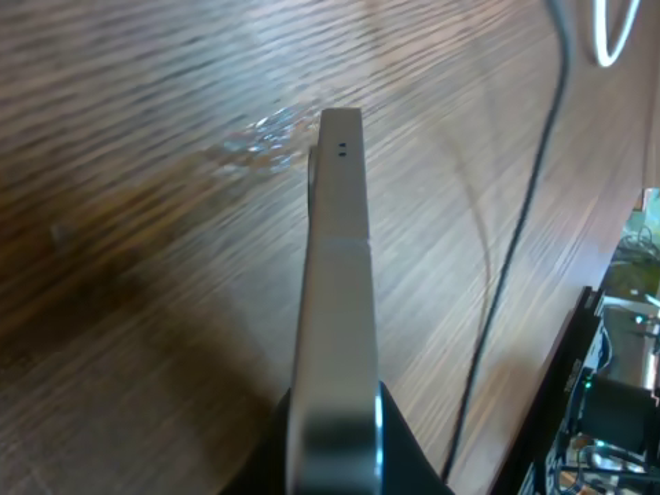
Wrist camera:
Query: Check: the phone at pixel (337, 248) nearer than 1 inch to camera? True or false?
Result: False.
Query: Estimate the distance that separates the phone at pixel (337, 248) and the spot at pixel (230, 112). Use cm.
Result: It's about 5.9 centimeters.
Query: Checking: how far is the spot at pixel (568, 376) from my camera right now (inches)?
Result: Close to 17.4 inches.
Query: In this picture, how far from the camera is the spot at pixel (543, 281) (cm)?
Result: It's 38.0 centimeters away.
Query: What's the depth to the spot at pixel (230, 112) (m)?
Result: Close to 0.119 meters.
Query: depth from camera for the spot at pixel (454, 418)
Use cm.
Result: Roughly 27.6 centimeters from the viewpoint.
